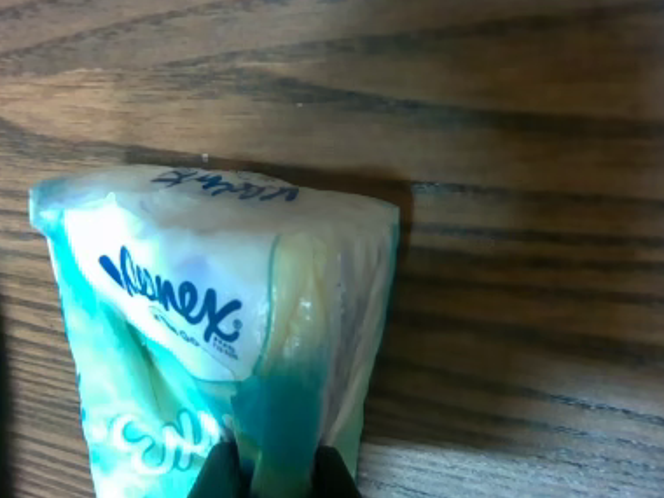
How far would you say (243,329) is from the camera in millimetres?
66

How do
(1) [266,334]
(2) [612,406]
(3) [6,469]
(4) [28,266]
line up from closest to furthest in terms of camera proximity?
(1) [266,334] → (2) [612,406] → (4) [28,266] → (3) [6,469]

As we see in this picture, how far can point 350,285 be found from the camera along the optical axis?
2.80 inches

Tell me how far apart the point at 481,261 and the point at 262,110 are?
4.1 centimetres

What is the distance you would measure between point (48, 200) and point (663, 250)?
84 mm

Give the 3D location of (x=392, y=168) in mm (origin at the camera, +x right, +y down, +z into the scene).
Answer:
(9, -12, 85)

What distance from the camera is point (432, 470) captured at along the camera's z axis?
0.10 metres

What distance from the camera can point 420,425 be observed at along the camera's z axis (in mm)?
97

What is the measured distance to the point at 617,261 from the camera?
0.08 m

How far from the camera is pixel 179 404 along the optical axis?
0.08 metres

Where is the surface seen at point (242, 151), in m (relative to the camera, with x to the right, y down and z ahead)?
(-0.015, -0.016, 0.092)

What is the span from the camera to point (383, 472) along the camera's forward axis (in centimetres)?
10.3

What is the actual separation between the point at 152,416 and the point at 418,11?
71 mm

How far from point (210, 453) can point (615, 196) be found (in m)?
0.07

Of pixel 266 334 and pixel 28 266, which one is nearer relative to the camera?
pixel 266 334

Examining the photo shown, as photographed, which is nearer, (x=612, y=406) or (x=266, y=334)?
(x=266, y=334)

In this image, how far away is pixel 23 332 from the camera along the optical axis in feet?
0.40

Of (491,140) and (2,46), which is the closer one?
(491,140)

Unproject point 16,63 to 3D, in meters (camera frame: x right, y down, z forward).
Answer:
(-0.058, -0.034, 0.101)

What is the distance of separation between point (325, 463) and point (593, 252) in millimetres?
48

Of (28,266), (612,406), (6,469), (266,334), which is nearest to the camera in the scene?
(266,334)

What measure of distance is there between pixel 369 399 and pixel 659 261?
0.161 feet

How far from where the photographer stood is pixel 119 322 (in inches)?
3.24
